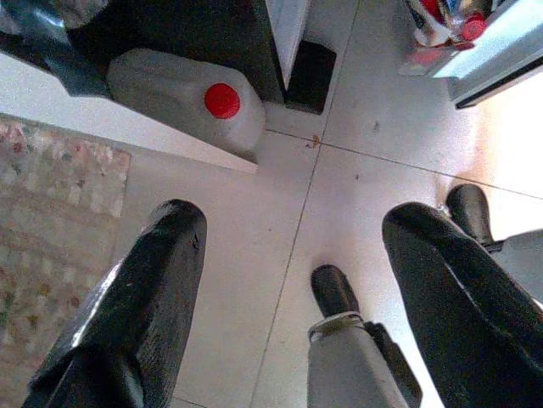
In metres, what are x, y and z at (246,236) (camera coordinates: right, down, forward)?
(-0.054, 0.067, 0.685)

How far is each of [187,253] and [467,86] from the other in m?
0.609

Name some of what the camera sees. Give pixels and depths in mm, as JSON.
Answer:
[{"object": "jug", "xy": [182, 94], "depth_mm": 453}]

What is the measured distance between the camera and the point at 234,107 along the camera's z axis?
45.2cm

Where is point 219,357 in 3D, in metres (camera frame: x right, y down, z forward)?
(-0.110, 0.311, 0.696)

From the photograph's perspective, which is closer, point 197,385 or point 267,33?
point 267,33

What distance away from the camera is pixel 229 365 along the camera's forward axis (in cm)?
69.5

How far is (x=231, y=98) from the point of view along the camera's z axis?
1.457ft

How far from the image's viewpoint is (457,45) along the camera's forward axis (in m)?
0.417

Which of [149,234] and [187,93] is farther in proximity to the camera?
[187,93]

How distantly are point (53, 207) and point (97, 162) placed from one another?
15.1cm

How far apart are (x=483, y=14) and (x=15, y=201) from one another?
3.132ft

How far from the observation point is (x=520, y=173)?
0.618 metres

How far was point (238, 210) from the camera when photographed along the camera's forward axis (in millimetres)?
685

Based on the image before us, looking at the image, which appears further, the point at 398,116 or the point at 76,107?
the point at 398,116

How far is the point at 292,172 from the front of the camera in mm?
669

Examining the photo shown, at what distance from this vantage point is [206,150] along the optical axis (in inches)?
14.27

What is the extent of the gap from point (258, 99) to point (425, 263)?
1.615 ft
